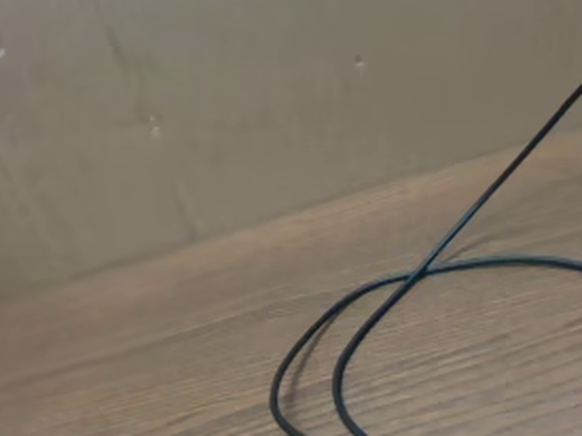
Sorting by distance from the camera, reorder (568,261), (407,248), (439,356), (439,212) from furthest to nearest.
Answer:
(439,212) → (407,248) → (568,261) → (439,356)

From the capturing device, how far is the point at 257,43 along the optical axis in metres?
0.588

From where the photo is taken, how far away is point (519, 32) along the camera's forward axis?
0.573m

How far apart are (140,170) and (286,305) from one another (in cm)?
22.4

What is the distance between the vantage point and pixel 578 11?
563 millimetres

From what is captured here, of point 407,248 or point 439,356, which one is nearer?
point 439,356

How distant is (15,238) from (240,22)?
309 mm

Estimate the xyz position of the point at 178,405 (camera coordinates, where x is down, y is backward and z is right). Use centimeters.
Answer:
(12.0, -44.0, -7.1)

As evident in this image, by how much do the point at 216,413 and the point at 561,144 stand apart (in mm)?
370

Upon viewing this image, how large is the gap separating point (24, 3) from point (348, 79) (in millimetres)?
283

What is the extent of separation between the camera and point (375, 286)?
484 mm

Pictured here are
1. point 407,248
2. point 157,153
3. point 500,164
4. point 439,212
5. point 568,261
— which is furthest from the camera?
point 157,153

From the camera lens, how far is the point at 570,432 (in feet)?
1.039

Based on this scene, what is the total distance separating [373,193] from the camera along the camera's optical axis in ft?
2.055

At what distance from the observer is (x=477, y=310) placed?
421mm

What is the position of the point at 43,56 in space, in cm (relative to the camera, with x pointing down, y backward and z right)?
(-14.2, -60.2, -21.6)

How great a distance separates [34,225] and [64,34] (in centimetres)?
19.0

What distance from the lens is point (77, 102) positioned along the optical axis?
61.8 centimetres

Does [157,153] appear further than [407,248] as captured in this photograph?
Yes

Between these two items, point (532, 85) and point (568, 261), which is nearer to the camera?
point (568, 261)

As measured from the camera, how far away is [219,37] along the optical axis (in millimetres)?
588

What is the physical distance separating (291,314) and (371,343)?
0.266 ft

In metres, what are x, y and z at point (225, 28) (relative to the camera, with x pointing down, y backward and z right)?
(-0.161, -0.584, -0.055)
